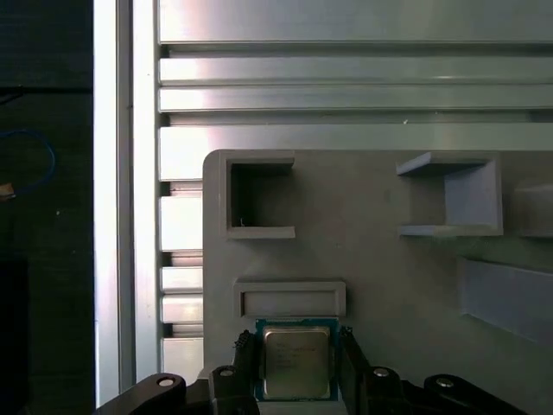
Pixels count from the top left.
**I'm trying to tell which is farther from the camera, the grey fixture plate located at [389, 286] or the cpu located at [295, 364].**
grey fixture plate

**Say which is more distant from the camera: the spot at pixel [19, 194] or the spot at pixel [529, 190].**
spot at pixel [19, 194]

**Looking at this photo, what's the depth of the spot at pixel [242, 352]? Give it in inches. Digits only.**
5.2

**Is distance camera to the spot at pixel [171, 111] smaller than 10 in? (yes/no)**
yes

**Distance from camera to the spot at pixel [32, 242]: does it exceed 20 in? (yes/no)**
yes

**Which is at less depth: the spot at pixel [78, 298] or the spot at pixel [397, 354]?**
spot at pixel [397, 354]

